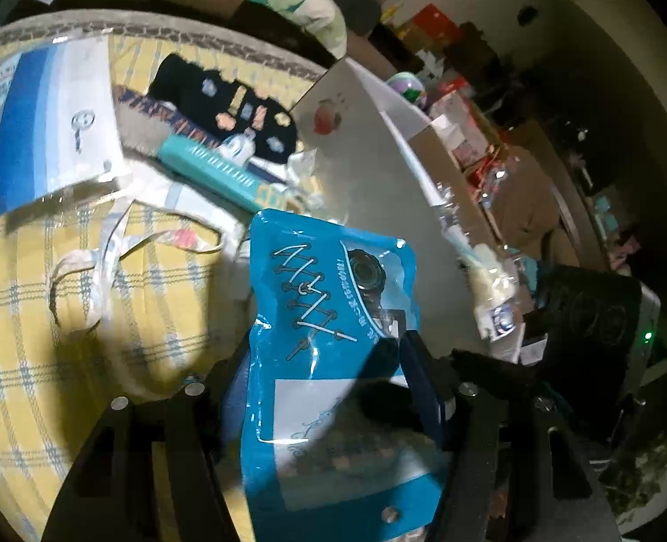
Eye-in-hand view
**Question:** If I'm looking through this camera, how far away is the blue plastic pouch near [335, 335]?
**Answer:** roughly 4.8 inches

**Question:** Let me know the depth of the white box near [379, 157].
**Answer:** roughly 9.7 inches

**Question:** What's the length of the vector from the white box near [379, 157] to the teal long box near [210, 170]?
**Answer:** roughly 6.1 inches

